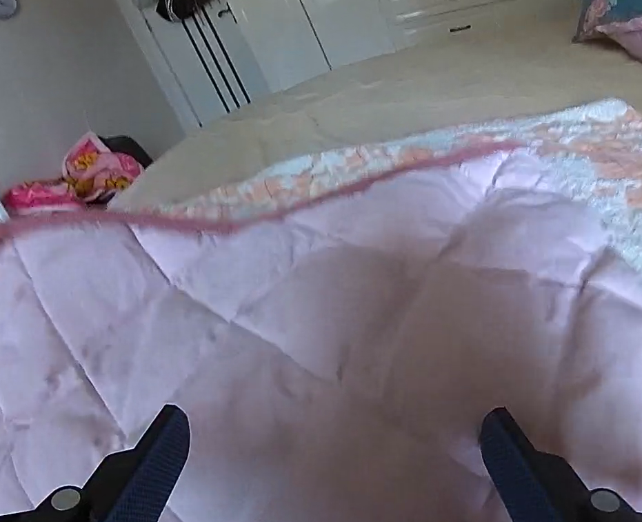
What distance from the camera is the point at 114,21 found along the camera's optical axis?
8.604 ft

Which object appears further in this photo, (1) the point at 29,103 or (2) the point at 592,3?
(1) the point at 29,103

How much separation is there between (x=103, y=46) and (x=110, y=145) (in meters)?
1.063

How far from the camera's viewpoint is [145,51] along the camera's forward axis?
2.913m

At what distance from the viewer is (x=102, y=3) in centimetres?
250.0

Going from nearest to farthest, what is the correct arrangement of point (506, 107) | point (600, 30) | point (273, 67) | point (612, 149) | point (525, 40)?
point (612, 149)
point (506, 107)
point (600, 30)
point (525, 40)
point (273, 67)

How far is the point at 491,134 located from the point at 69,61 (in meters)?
2.754

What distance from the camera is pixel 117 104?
2.595m

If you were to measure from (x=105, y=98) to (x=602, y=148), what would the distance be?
292.6cm

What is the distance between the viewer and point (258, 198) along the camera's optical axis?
1.925ft

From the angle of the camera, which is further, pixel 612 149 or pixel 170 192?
pixel 170 192

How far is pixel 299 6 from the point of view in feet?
7.065

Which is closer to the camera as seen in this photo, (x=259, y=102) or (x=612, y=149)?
(x=612, y=149)

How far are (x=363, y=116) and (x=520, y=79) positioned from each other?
0.322 meters

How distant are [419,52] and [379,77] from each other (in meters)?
0.306

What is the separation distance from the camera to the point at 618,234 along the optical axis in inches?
10.73

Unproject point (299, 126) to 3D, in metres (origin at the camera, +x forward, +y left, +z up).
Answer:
(0.917, 0.049, 0.302)

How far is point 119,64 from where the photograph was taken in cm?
264.4

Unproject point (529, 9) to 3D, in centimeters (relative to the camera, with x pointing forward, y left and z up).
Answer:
(191.0, -117.0, 148.4)

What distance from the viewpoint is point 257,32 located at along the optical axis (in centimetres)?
227.9

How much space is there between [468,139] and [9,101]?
237.0 centimetres

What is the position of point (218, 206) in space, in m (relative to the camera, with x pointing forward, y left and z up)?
(0.622, 0.154, 0.083)

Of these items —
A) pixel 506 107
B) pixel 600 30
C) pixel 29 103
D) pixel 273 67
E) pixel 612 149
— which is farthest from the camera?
pixel 273 67
